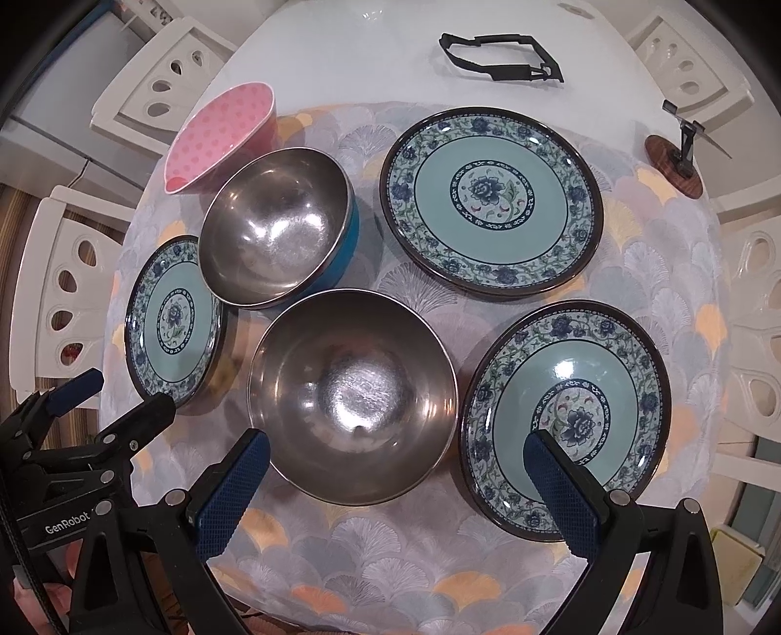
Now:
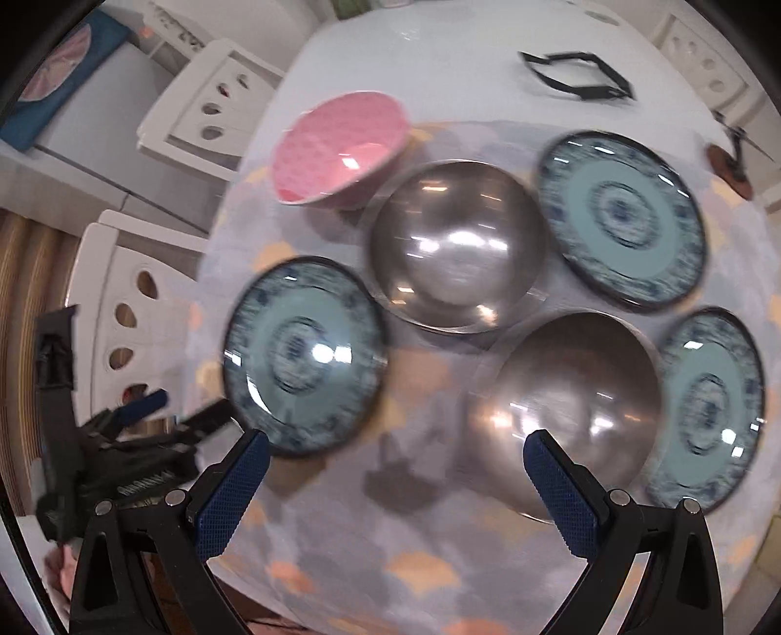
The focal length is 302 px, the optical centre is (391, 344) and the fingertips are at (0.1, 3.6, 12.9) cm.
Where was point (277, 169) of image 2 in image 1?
[175, 158]
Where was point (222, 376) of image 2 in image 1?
[124, 336]
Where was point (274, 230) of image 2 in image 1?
[176, 209]
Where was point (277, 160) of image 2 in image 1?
[177, 150]
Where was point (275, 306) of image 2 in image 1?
[165, 277]
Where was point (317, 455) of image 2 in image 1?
[178, 407]
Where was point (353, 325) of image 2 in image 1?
[210, 297]
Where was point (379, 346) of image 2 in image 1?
[222, 316]
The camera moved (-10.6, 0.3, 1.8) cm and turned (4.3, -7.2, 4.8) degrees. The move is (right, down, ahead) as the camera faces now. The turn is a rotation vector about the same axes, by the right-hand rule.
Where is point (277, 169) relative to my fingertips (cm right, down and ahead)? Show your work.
Match in image 1: (175, 158)
Lens distortion: too large to triangulate
Depth by eye ~ 24.3 cm
Right of the camera ~ -11.1 cm
Down from the camera ~ -17.0 cm
From the fingertips = (right, down, depth) - fingertips = (-11.1, -17.0, 24.3) - (0.1, 3.6, 12.9) = (-11.2, -20.6, 11.4) cm
Would the fingertips close on that exact spot? no
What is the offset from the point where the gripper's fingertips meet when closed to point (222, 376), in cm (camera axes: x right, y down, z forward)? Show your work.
Match in image 1: (124, 336)
Lens distortion: too large to triangulate
Depth by eye ~ 27.3 cm
Right of the camera ~ -17.2 cm
Down from the camera ~ 3.3 cm
From the fingertips = (right, down, depth) - fingertips = (-17.2, 3.3, 27.3) - (0.1, 3.6, 12.9) = (-17.3, -0.3, 14.4) cm
Would the fingertips close on that exact spot? no
